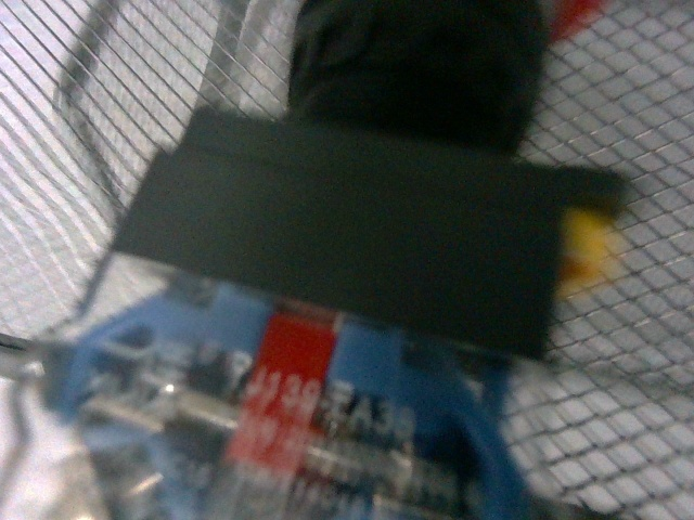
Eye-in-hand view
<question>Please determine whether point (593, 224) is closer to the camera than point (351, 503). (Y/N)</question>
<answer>N</answer>
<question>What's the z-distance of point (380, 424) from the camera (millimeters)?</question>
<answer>roughly 54 mm</answer>
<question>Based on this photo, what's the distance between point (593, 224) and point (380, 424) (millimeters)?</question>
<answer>roughly 52 mm</answer>
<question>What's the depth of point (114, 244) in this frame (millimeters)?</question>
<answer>roughly 63 mm</answer>
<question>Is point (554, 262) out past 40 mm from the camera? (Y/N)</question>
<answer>Y</answer>
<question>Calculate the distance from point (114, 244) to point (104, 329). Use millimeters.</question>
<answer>roughly 12 mm</answer>
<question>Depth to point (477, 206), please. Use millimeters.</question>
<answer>roughly 61 mm</answer>
